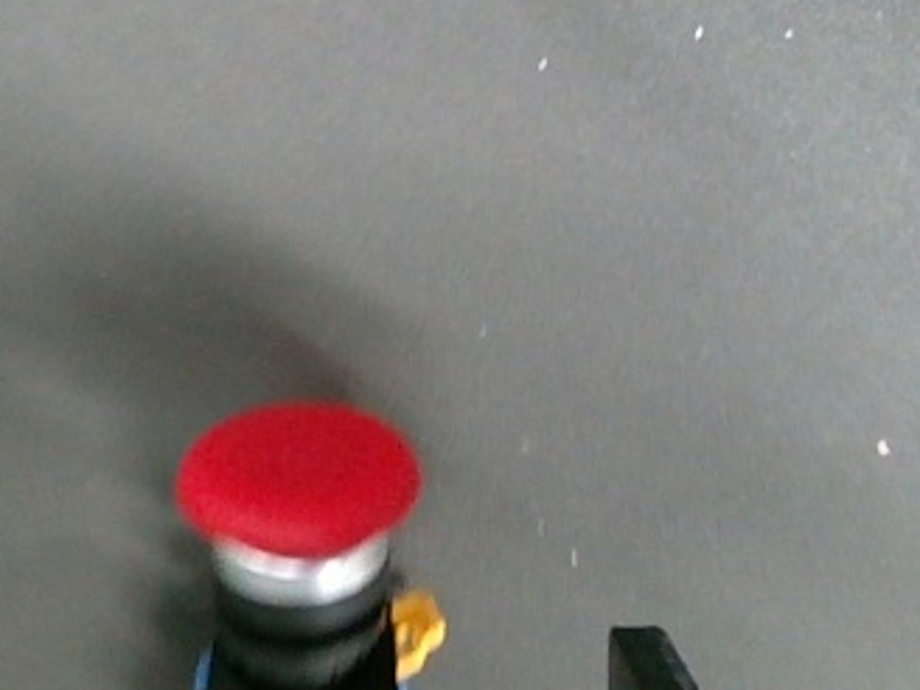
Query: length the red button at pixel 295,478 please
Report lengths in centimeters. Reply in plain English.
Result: It comes to about 3.9 centimeters.
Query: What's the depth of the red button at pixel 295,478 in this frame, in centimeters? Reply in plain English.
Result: About 17.1 centimeters from the camera.
